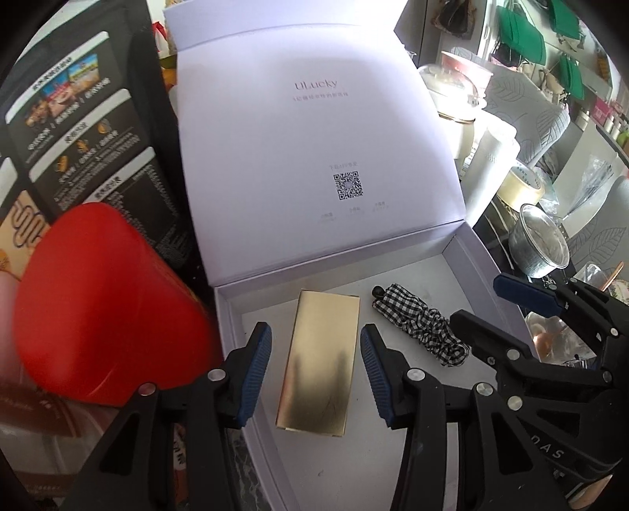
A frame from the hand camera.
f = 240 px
the smooth gold box located at 319,364 est. width: 4.3 centimeters.
closer: the smooth gold box located at 319,364 or the matte white box located at 468,252: The smooth gold box.
